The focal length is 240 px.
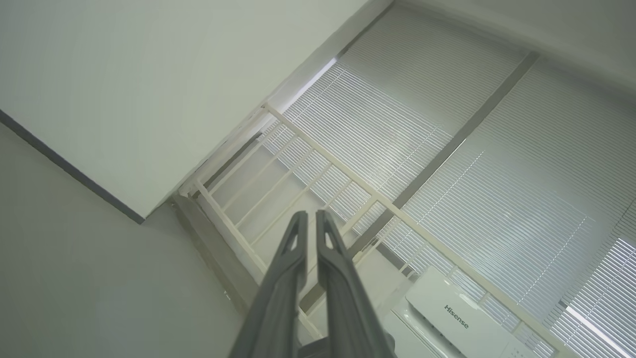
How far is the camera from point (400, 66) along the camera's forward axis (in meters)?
1.564

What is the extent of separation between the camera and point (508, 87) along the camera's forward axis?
1.333 meters

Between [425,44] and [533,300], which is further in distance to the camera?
[425,44]

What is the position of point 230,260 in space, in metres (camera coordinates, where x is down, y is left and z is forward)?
(0.494, 0.492, 1.375)

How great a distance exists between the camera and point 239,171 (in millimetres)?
1526

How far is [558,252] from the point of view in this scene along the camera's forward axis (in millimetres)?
1048

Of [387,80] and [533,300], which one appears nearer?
[533,300]

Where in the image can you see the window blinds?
(497, 164)

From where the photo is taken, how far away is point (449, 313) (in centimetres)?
46.7

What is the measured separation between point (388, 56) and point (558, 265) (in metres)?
1.452

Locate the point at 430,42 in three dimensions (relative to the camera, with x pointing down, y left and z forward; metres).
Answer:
(-0.870, -0.746, 1.571)

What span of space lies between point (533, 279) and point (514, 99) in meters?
0.938

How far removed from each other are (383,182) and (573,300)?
0.964 meters

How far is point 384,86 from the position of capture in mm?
1539

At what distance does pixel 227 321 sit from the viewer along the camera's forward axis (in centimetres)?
111.9

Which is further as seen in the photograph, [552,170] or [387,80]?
[387,80]

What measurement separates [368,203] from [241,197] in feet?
2.461

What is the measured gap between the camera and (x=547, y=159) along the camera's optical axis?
3.855 ft
